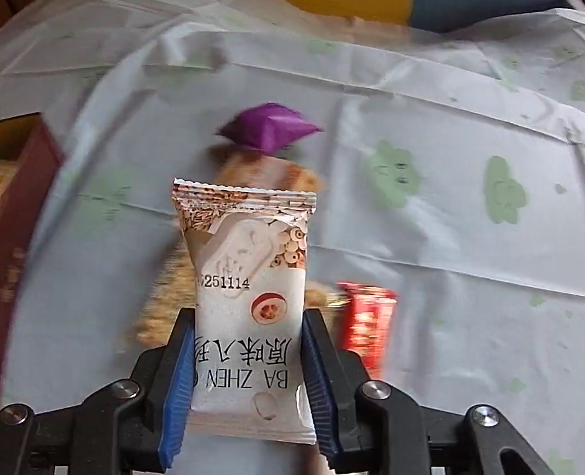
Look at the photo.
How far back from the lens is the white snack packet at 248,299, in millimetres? 112
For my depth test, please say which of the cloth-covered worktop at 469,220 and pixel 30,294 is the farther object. cloth-covered worktop at 469,220
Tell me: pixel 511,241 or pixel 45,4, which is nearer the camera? pixel 511,241
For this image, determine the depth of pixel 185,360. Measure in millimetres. 98
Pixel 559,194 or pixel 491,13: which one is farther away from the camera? pixel 491,13
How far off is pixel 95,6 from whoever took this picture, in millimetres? 435
